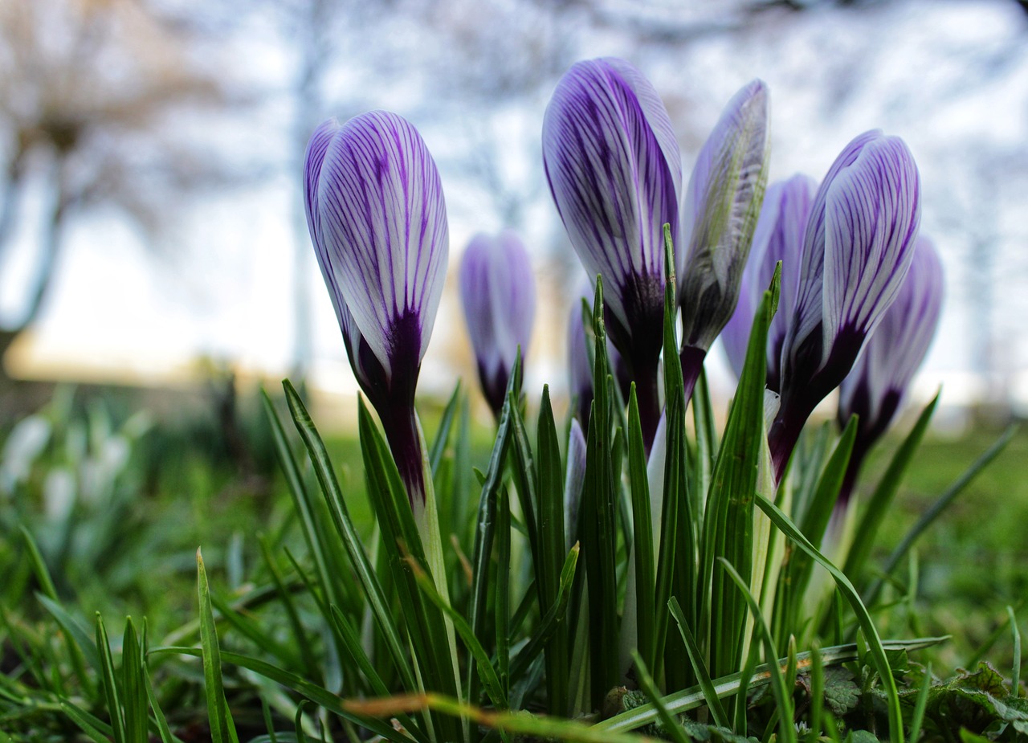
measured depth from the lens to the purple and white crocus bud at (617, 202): 12cm.
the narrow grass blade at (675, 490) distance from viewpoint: 12cm.
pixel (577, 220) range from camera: 12cm.
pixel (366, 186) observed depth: 11cm.
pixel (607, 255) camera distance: 12cm.
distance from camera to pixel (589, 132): 12cm.
